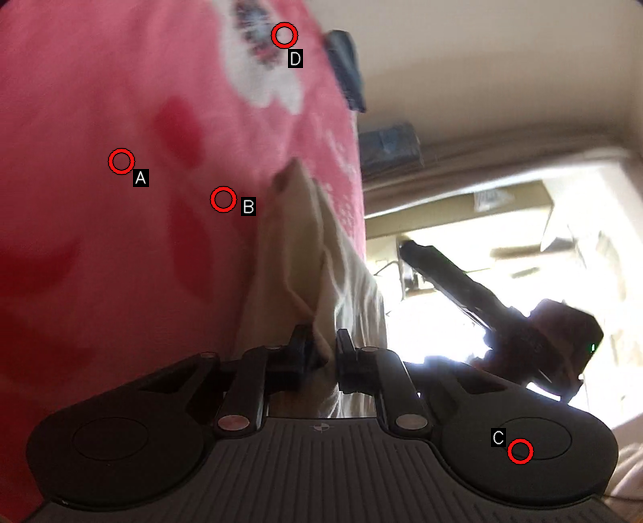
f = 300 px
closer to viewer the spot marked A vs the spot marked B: the spot marked A
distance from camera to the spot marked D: 35 centimetres
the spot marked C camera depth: 5 centimetres
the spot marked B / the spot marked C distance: 19 centimetres
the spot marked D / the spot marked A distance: 38 centimetres
